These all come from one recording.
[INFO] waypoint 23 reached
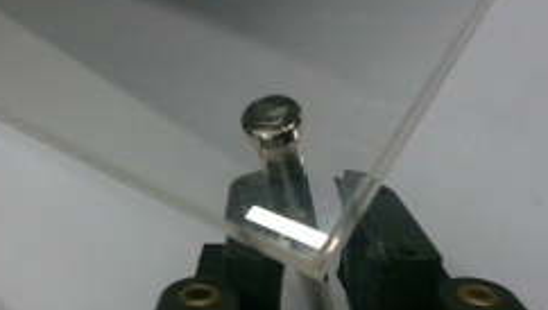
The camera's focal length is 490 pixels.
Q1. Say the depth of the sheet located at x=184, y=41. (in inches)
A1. 7.0

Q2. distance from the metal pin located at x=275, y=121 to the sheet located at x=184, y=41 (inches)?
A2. 4.4

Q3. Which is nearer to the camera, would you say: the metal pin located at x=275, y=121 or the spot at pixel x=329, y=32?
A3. metal pin located at x=275, y=121

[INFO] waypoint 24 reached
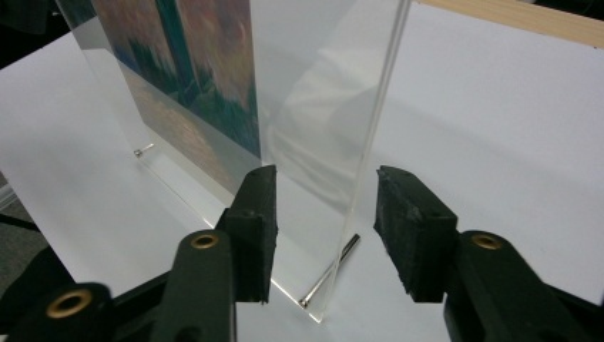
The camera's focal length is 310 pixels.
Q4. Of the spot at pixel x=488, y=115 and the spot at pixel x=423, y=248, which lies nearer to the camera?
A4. spot at pixel x=423, y=248

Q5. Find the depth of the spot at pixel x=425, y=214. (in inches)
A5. 2.9

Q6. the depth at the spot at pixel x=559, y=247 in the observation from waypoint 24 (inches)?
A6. 9.2

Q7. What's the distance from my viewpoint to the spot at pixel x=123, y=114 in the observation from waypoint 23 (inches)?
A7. 6.2

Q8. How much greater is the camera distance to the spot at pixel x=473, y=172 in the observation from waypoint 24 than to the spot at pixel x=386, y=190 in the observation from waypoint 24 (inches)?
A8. 7.2

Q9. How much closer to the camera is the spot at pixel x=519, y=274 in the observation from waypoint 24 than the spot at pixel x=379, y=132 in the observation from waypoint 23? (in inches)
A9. 3.6

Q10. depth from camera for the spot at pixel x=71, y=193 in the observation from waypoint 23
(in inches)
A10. 5.5

